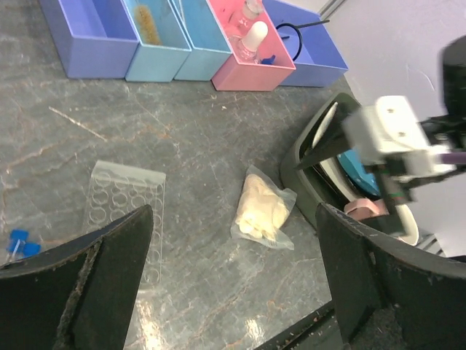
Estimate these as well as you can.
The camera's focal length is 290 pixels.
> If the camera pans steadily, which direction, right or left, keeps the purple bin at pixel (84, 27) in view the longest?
left
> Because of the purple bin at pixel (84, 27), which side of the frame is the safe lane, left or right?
right
